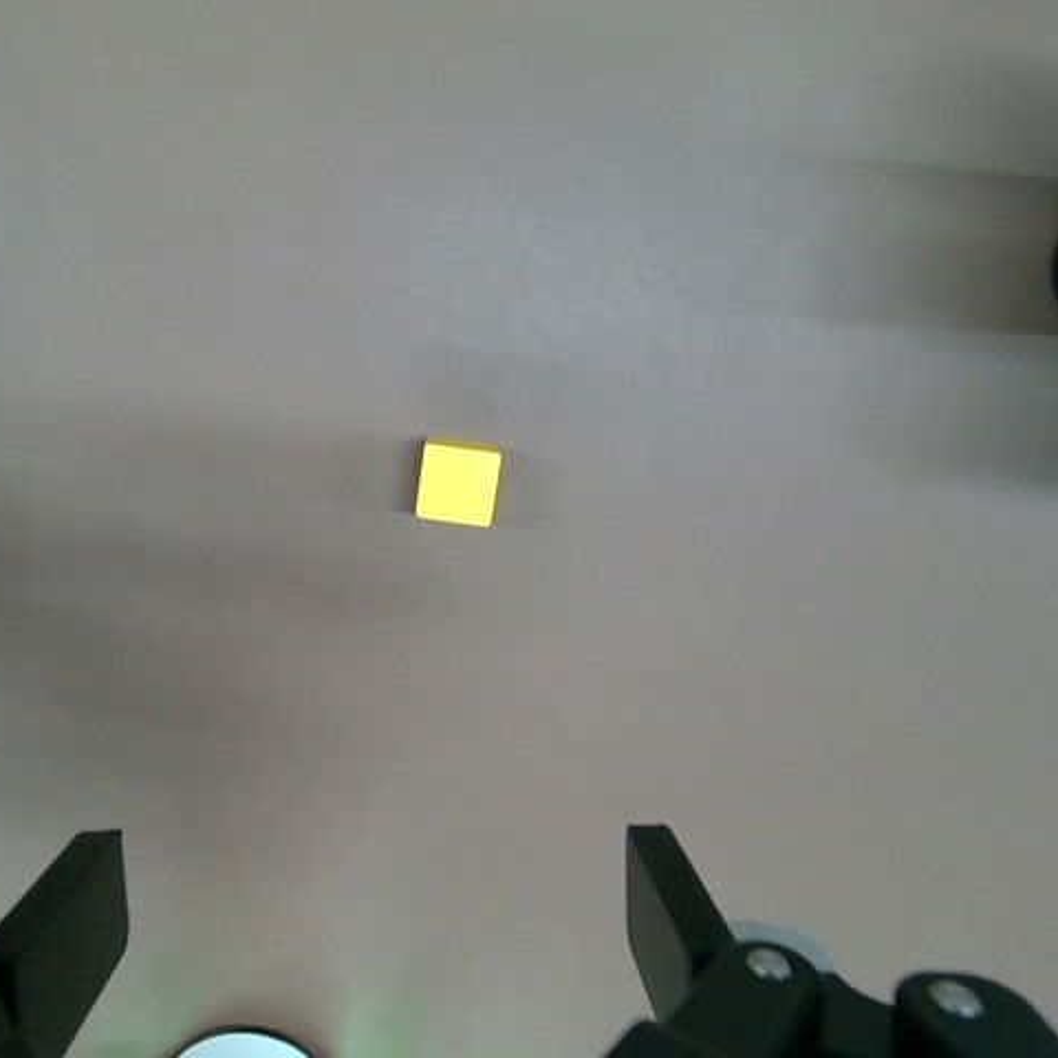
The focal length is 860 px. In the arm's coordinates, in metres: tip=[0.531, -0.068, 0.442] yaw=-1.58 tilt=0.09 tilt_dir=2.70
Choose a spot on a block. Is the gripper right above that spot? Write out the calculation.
Block: at (457, 481)
Spot straight below the gripper: (433, 504)
Offset right in the image ≈ 0.016 m
Offset up in the image ≈ 0.015 m
Image right, in the arm's axes = (cos(yaw), sin(yaw)) = (cos(-1.58), sin(-1.58)) = (-0.009, -1.000)
Image up, in the arm's axes = (-sin(yaw), cos(yaw)) = (1.000, -0.009)
Move = offset right * image right + offset up * image up = 0.016 * (-0.009, -1.000) + 0.015 * (1.000, -0.009) = (0.015, -0.016) m
New position = tip + move = (0.531, -0.068) + (0.015, -0.016) = (0.546, -0.084) m
Distance to move = sqrt(0.015^2 + (-0.016)^2) = 0.022 m
Lined up (within 0.02 m)? 0.022 >= 0.02, so no
